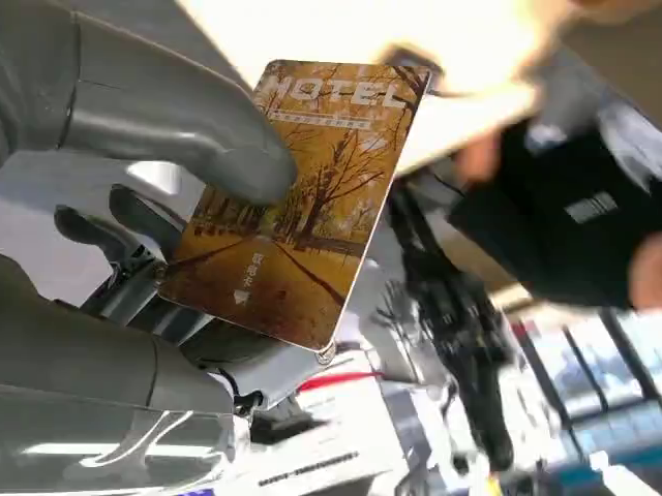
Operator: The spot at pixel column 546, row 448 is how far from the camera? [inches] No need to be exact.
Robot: 64 in
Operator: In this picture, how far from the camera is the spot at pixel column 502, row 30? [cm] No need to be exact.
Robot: 43 cm
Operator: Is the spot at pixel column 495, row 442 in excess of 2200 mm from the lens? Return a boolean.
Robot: false
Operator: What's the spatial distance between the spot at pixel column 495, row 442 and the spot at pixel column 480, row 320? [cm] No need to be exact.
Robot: 46 cm
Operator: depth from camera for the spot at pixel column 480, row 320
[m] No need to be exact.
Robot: 1.83 m
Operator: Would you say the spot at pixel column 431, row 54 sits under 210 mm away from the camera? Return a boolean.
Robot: false
